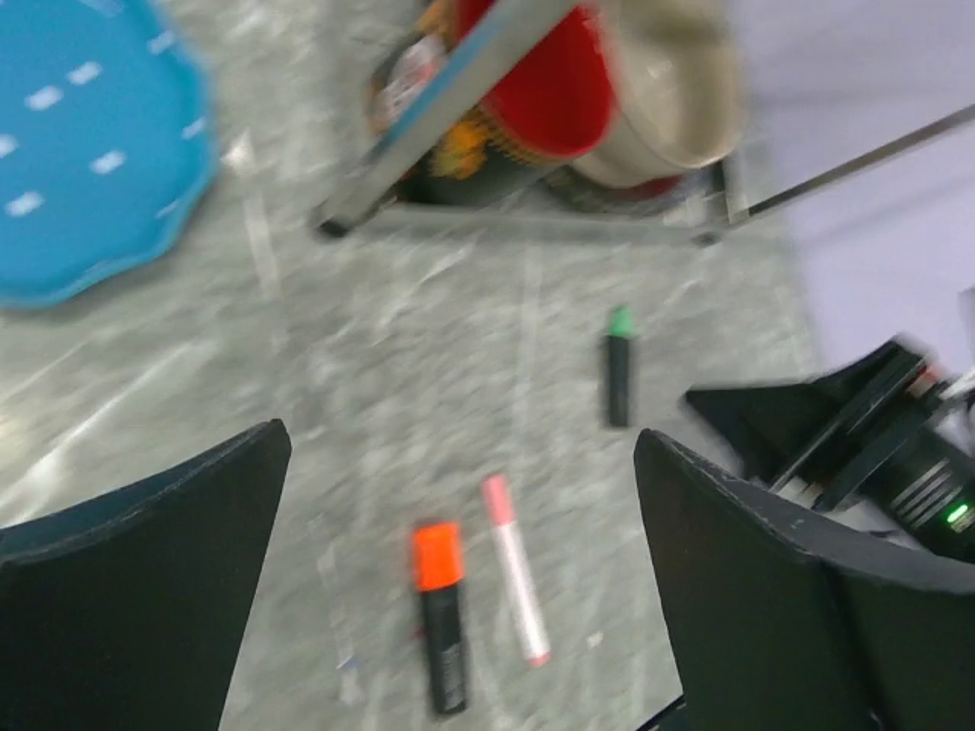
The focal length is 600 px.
With only leftward moves allowed in the camera's view, which of the stubby black marker at [620, 323] or the orange marker at [437, 559] should be moved to close the gap between them? the stubby black marker
Counting sideways only, which of the orange marker at [437, 559] or the stubby black marker at [620, 323] sits farther from the right side of the frame? the orange marker
